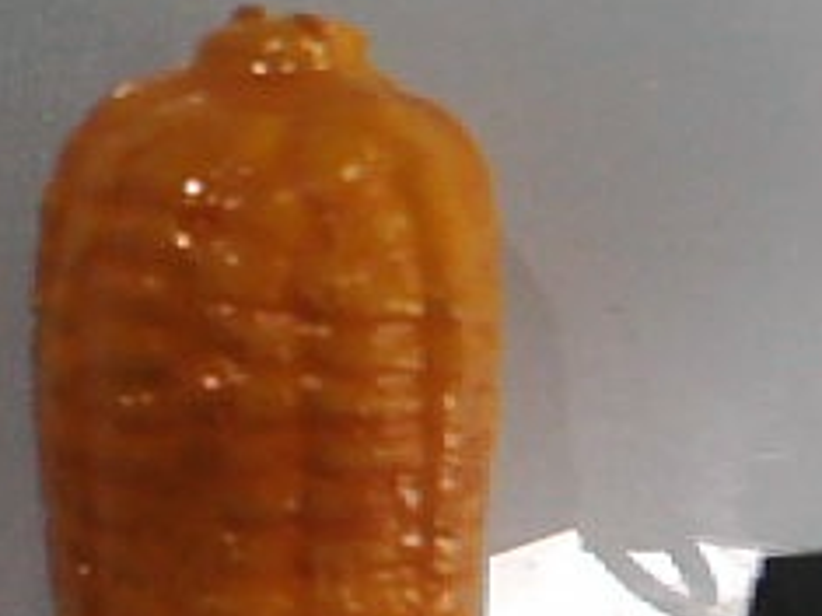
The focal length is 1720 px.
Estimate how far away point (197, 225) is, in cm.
13.2
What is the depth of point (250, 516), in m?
0.13
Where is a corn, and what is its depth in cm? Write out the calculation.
Location: (271, 250)
Edge pixels: (54, 556), (480, 556)
Size in the image = 480 - 54 = 426 px
Physical size ≈ 3.5 cm
Depth = focal length · physical size / size in the image = 1720 · 3.5 / 426 = 14.1 cm
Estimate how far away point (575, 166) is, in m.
0.18
